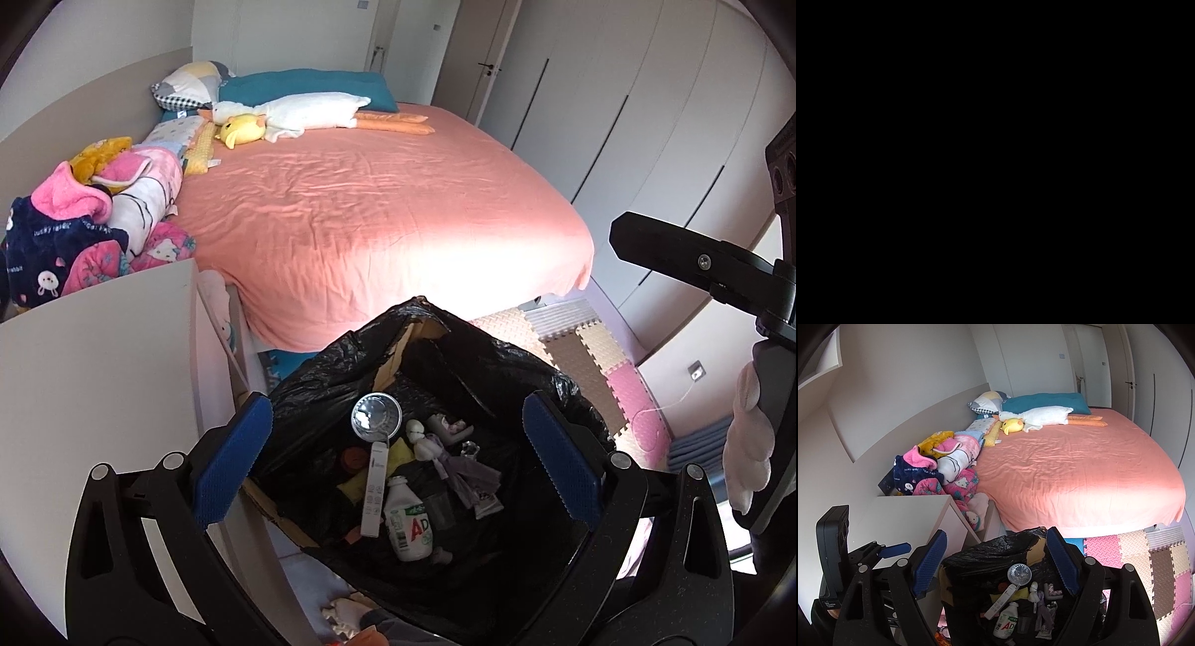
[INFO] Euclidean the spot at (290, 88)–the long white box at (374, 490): 1.71 m
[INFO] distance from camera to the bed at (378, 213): 0.86 m
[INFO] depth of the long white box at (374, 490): 0.39 m
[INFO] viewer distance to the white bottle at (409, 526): 0.37 m
